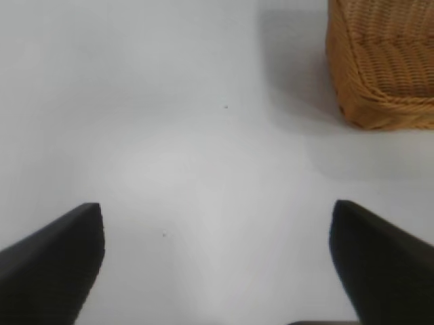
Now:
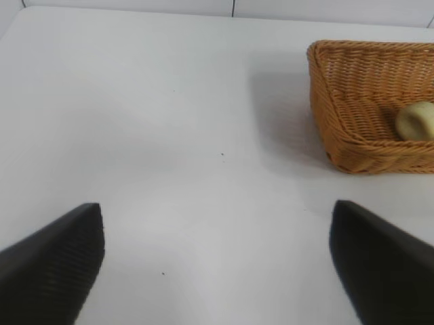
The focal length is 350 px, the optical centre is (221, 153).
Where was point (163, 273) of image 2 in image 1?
[164, 235]
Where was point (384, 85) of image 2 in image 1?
[409, 27]
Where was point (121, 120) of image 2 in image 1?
[115, 64]
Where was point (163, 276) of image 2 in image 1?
[164, 238]
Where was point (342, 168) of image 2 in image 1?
[356, 124]
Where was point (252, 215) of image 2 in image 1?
[256, 174]
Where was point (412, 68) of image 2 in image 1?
out of view
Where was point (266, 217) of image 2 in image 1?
[270, 176]
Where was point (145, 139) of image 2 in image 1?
[141, 87]
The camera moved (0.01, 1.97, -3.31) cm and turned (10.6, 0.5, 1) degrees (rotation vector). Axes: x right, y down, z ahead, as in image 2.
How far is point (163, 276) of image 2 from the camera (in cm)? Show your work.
Same point in image 1: (164, 238)
Lens distortion: small
Without the rotation = (164, 238) rotated by (-10.6, -0.5, -1) degrees = (159, 312)
Disparity in y = 312 - 276 = 36 px
Pixels from centre = 312 - 153 = 159 px
Depth = (focal length * move down - pixels from centre * move ahead) / disparity = (350 * 1.97 - 159 * (-3.31)) / 36 = (689.5 - (-526.29)) / 36 = 1215.79 / 36 = 33.8 cm
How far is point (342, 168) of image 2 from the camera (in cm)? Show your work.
Same point in image 1: (356, 124)
Lens distortion: small
Without the rotation = (356, 124) rotated by (-10.6, -0.5, -1) degrees = (353, 187)
Disparity in y = 187 - 168 = 19 px
Pixels from centre = 187 - 153 = 34 px
Depth = (focal length * move down - pixels from centre * move ahead) / disparity = (350 * 1.97 - 34 * (-3.31)) / 19 = (689.5 - (-112.54)) / 19 = 802.04 / 19 = 42.2 cm
